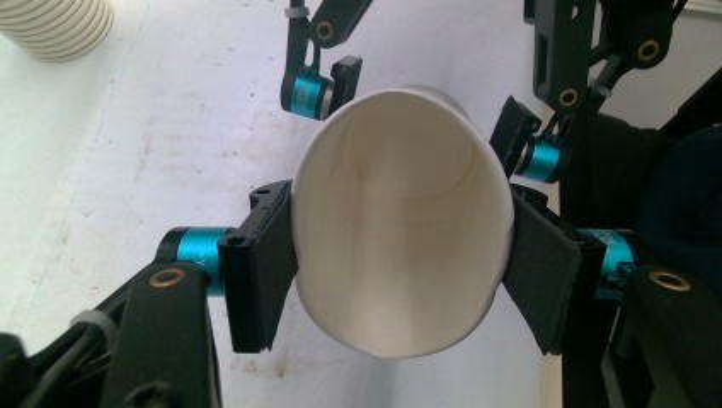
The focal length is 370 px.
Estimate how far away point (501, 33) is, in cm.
26.6
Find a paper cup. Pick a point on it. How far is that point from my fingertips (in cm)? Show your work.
Where the fingertips would meet: pixel (392, 227), depth ≈ 11.4 cm
Paper cup: pixel (402, 201), depth ≈ 14.3 cm
Ahead = object depth − fingertip depth = 14.3 − 11.4 = 2.9 cm
Right of the fingertips ≈ 0.6 cm
Down from the fingertips ≈ -0.8 cm
Straight-line distance = √(ahead² + right² + down²) = √(2.9² + 0.6² + (-0.8)²) = 3.1 cm
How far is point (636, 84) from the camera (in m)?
0.948
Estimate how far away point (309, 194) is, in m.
0.100
